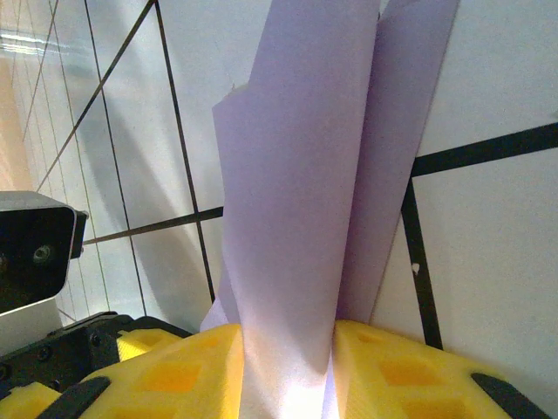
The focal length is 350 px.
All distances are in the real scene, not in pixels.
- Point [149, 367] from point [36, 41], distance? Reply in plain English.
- The real-world distance between point [149, 367] and point [36, 41] is approximately 449 mm.
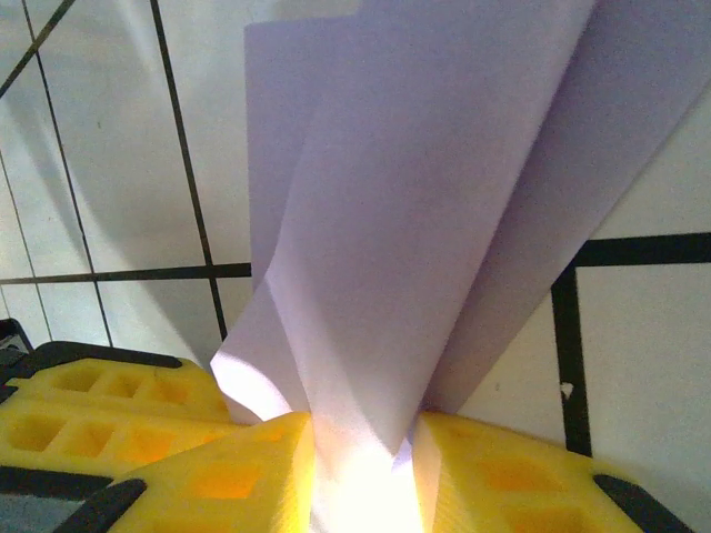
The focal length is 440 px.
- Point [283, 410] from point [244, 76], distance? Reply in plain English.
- The real-world distance between point [283, 410] and point [244, 76] is approximately 79 mm.
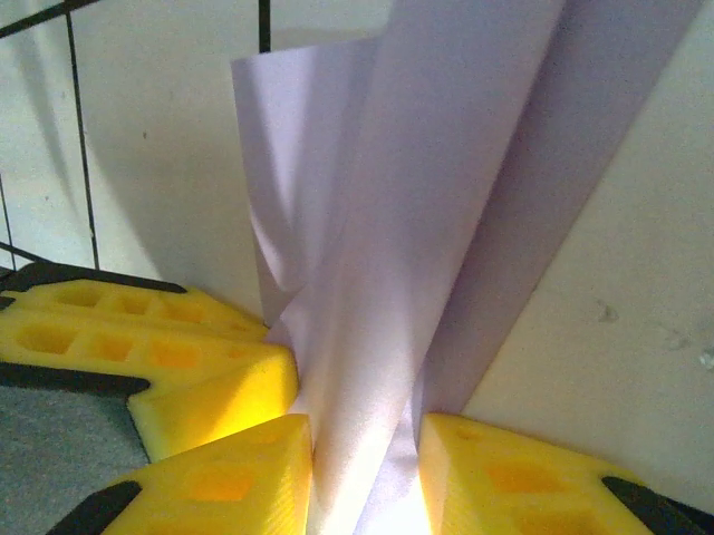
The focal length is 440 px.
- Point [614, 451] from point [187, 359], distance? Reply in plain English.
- The real-world distance between point [614, 451] and point [187, 359] is approximately 85 mm.
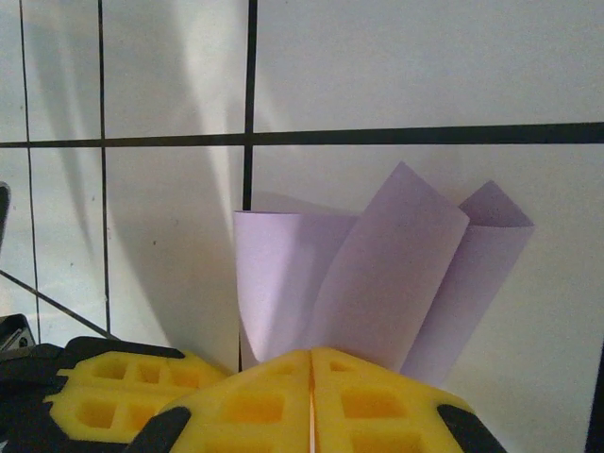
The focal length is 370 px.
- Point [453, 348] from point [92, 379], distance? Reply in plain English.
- The real-world distance between point [453, 348] and point [92, 379] is approximately 109 mm.
